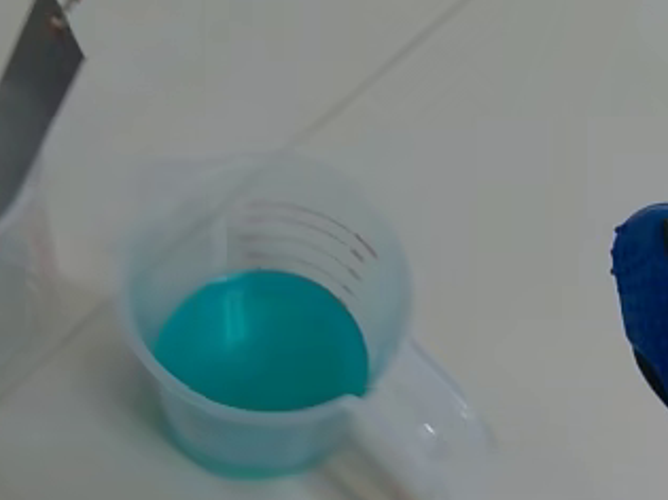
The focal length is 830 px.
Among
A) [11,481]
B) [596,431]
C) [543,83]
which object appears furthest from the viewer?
[543,83]

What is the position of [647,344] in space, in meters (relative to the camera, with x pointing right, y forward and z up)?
(0.041, 0.107, -0.012)

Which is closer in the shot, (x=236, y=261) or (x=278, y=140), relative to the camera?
(x=236, y=261)

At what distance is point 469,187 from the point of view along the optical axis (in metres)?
0.407

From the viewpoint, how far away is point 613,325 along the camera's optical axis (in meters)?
0.373

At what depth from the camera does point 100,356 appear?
0.334 meters

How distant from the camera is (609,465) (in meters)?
0.335

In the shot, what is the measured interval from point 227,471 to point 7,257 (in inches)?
4.23

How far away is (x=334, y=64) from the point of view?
1.450 feet

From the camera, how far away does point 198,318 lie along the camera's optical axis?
1.037ft

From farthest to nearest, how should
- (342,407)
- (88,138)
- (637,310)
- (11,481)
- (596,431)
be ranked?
1. (88,138)
2. (596,431)
3. (11,481)
4. (342,407)
5. (637,310)

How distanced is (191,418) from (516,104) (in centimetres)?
26.3

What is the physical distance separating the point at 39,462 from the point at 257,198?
126 mm

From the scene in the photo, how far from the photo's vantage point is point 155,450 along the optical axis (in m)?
0.316

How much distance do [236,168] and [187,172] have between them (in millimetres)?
107

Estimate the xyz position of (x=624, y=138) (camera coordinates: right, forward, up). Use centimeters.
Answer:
(15.5, 43.7, 6.0)

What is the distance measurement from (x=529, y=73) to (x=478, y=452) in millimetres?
224

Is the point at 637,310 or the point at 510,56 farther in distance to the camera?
the point at 510,56

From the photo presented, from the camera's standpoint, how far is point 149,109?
409 mm

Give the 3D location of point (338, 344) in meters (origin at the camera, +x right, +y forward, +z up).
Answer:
(0.002, 0.318, -0.036)

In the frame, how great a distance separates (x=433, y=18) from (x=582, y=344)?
21.1cm

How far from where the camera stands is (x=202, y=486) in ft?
1.019
